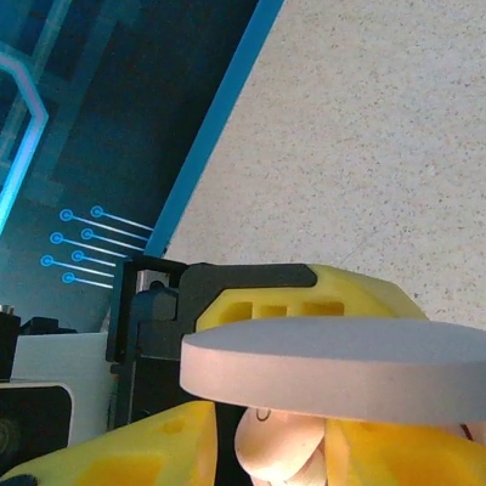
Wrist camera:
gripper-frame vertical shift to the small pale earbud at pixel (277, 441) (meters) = down: 0.007
